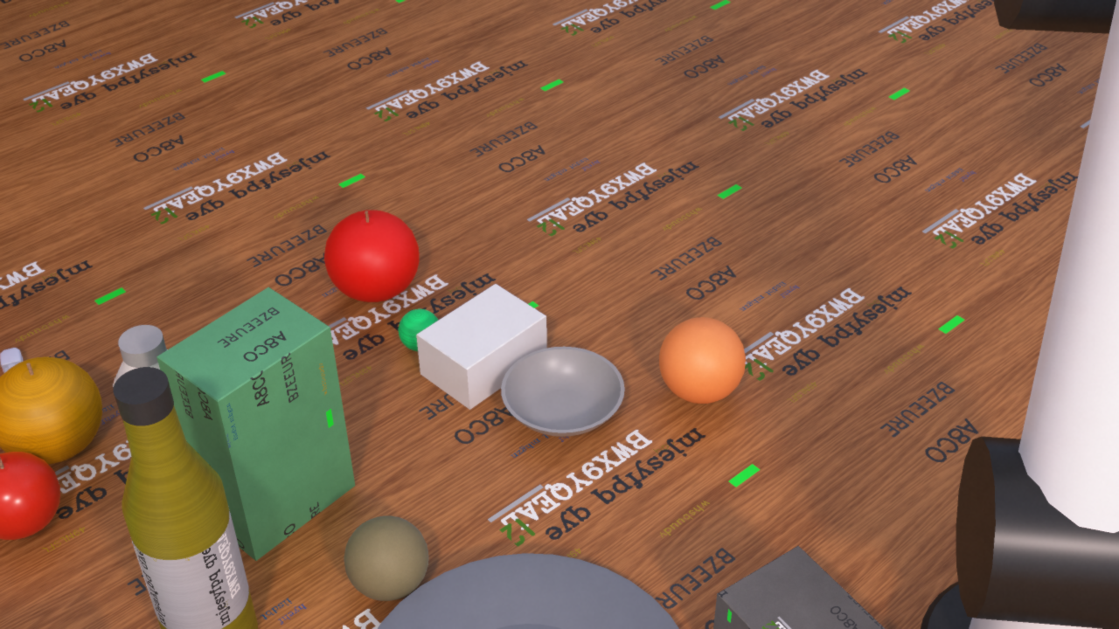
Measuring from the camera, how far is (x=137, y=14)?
5.114 ft

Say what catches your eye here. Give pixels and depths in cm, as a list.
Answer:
- bowl (562, 390): 109.2 cm
- ball (702, 360): 104.1 cm

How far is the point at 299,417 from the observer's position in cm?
93.7

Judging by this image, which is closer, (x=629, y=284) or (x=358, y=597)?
(x=358, y=597)

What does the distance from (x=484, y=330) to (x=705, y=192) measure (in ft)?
1.023

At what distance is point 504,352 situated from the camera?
1.080 m

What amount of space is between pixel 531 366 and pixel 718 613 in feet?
0.969

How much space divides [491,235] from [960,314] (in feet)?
1.352

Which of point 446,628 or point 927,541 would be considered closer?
point 446,628

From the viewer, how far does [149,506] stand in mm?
806

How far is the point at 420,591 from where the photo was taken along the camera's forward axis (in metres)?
0.926

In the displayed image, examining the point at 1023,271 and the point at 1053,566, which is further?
the point at 1023,271

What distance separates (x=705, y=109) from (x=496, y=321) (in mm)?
422

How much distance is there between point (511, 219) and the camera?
4.154 ft

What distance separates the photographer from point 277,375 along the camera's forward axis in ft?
2.955

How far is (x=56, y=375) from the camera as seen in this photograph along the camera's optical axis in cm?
101.1

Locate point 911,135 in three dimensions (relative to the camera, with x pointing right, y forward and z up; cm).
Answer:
(34.5, 136.2, 17.5)

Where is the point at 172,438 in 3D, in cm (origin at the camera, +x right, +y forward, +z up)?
(-22.0, 79.1, -7.1)
